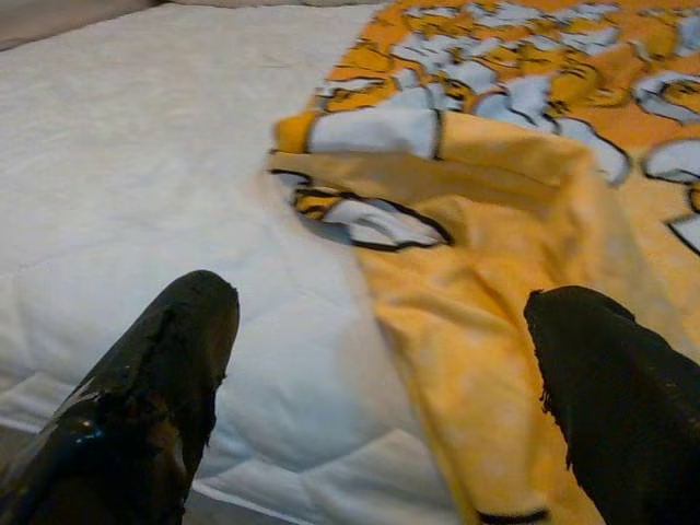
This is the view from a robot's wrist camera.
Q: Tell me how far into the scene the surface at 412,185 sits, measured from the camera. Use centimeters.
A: About 32.7 cm from the camera.
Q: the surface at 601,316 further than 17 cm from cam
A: no
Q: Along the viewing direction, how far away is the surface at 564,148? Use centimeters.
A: I'd estimate 24.7 cm.
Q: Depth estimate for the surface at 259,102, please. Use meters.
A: About 0.630 m from the camera.
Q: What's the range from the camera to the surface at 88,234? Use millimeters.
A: 409 mm.
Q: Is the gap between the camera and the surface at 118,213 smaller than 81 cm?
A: yes
